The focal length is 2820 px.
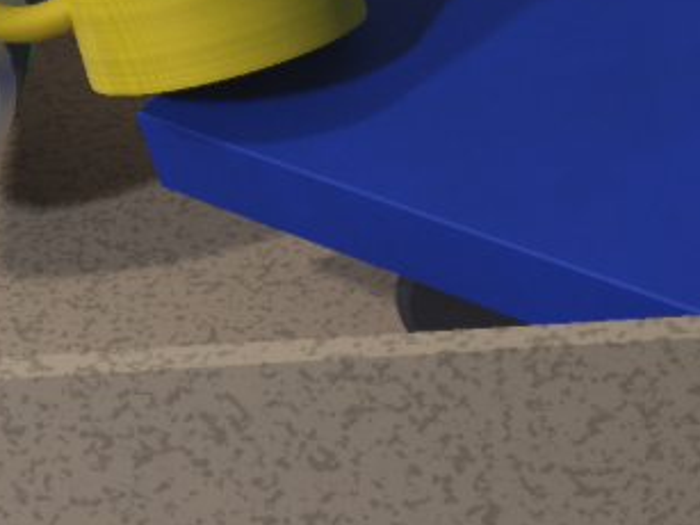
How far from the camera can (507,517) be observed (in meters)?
0.65

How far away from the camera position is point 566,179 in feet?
2.42

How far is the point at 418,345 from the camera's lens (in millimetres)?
629

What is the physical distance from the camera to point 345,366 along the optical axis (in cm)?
62.9
